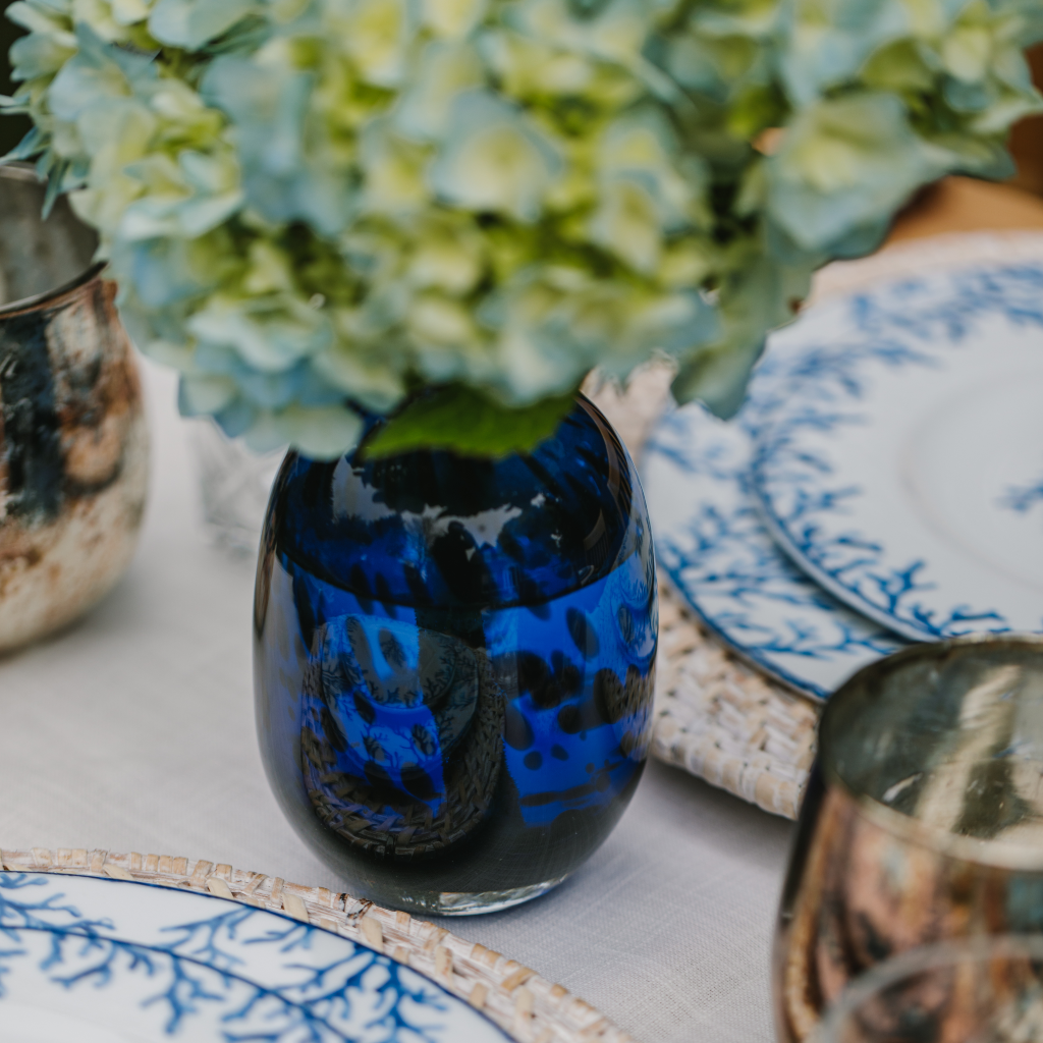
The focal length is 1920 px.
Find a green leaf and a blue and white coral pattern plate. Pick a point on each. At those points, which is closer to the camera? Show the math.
Green leaf: pixel (470, 424), depth ≈ 48.4 cm
Blue and white coral pattern plate: pixel (746, 555), depth ≈ 71.0 cm
Depths: 48.4 < 71.0
Closer to the camera: green leaf
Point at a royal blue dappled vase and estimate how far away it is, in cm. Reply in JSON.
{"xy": [459, 664], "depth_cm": 53.8}
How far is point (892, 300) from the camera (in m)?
0.880
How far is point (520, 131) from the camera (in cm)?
43.1
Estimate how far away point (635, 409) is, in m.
0.830
